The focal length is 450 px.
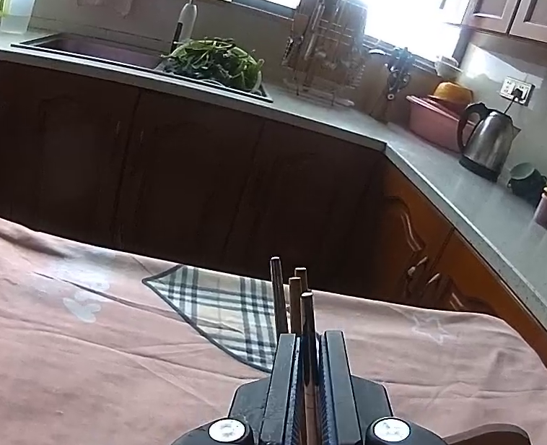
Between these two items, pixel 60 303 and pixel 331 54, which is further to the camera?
pixel 331 54

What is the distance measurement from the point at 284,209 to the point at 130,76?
59.2cm

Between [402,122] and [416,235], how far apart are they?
0.84 meters

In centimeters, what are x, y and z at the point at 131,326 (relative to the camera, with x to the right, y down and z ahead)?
(-13.1, 9.4, 38.9)

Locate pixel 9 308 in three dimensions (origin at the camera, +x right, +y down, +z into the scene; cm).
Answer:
(-24.1, 7.6, 34.9)

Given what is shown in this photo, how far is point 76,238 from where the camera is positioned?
4.268 feet

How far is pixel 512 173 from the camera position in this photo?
1.30 metres

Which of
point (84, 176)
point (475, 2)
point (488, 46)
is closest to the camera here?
point (84, 176)

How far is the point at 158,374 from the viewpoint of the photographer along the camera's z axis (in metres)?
0.35

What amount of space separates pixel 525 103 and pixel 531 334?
1171 millimetres

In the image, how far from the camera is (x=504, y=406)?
424 millimetres

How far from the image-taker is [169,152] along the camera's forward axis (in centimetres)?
122.5

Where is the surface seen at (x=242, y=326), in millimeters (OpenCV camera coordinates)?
(-32, 104, 439)

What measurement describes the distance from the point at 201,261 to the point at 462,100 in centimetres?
113.9

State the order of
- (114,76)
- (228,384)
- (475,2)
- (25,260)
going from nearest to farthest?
(228,384) < (25,260) < (114,76) < (475,2)

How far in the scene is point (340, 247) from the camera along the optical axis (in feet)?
4.62

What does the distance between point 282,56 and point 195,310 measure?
139.8cm

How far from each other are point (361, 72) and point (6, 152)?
4.054 feet

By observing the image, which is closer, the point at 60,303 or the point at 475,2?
the point at 60,303

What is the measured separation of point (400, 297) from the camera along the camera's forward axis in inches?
40.46

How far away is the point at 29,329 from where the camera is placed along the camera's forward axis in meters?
0.34

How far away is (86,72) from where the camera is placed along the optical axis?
3.547ft

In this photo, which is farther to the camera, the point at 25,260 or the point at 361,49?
the point at 361,49
